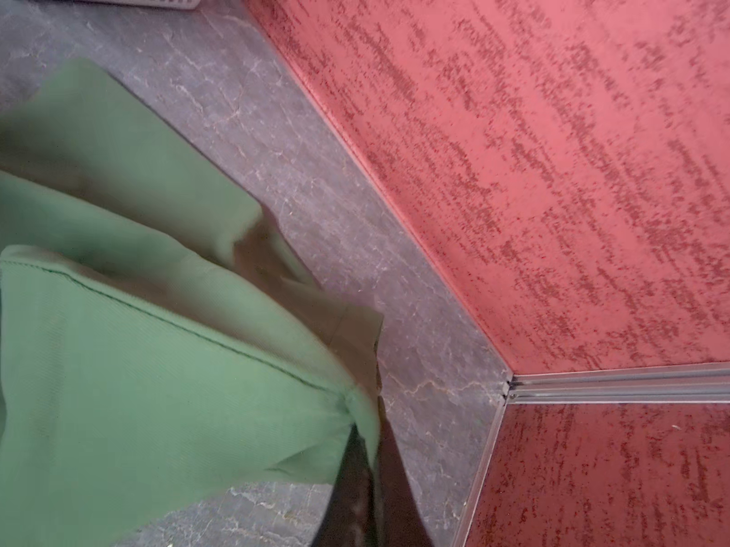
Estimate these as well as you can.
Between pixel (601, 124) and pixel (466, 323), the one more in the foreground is pixel (601, 124).
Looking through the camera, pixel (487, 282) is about 509 millimetres away.
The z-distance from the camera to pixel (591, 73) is 297 millimetres.
